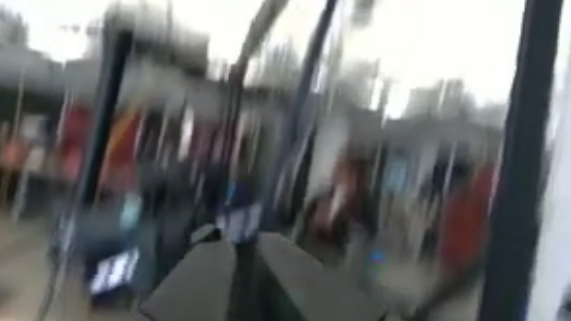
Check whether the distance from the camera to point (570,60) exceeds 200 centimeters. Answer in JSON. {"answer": true}
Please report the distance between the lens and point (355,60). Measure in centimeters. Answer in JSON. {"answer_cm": 372.6}
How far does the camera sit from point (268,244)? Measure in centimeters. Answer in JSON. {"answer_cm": 10.0}
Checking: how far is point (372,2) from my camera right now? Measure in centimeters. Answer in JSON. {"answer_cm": 369.5}
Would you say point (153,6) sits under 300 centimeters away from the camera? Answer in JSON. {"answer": false}
